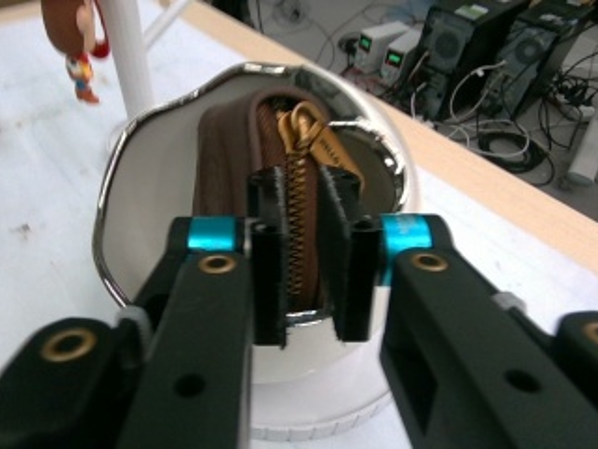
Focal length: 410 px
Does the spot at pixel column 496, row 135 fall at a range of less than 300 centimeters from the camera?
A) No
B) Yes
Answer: B) Yes
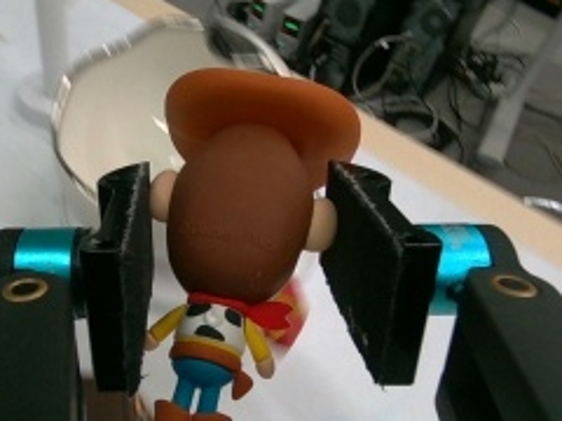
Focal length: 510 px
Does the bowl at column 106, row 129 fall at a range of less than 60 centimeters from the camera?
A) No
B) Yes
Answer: B) Yes
